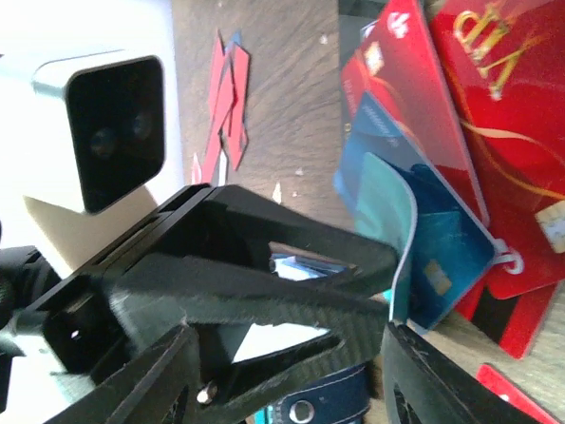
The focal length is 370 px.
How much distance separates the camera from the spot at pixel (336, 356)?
approximately 11.1cm
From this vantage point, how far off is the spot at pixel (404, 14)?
approximately 12.9cm
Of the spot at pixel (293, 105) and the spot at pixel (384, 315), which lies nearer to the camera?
the spot at pixel (384, 315)
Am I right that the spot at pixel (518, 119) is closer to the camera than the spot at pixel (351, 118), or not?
yes
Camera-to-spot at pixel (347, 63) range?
approximately 16.6cm
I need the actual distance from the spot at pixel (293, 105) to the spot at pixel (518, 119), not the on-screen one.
approximately 14.7cm
